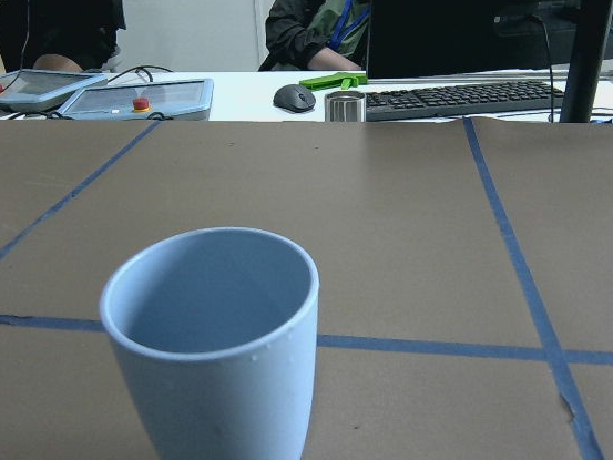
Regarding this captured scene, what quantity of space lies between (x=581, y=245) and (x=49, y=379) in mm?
348

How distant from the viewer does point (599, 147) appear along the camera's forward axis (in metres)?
0.484

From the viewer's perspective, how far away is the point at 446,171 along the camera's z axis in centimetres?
46.2

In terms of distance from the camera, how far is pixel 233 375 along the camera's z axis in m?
0.176

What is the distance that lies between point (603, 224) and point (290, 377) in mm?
298

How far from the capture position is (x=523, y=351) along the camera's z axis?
11.03 inches

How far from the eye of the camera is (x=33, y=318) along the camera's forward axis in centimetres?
32.3

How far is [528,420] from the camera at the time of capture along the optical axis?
0.245 meters

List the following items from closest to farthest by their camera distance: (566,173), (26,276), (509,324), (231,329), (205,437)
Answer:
1. (205,437)
2. (231,329)
3. (509,324)
4. (26,276)
5. (566,173)

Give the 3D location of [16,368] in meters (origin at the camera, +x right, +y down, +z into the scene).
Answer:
(-0.163, 0.078, 0.289)

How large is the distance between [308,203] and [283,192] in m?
0.031

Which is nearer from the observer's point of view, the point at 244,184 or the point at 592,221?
the point at 592,221

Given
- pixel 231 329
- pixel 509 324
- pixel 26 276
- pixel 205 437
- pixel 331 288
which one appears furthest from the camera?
pixel 26 276

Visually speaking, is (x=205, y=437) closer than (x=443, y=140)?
Yes

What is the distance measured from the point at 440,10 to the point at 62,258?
22.13 inches

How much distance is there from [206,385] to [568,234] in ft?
0.987

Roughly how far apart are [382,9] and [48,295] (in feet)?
1.769

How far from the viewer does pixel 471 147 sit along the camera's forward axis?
0.499m

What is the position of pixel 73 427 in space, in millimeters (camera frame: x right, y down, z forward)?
(-115, 97, 254)

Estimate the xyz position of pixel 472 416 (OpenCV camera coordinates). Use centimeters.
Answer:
(8.0, 8.9, 24.9)

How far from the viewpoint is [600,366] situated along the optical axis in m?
0.270

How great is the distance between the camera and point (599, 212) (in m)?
0.393
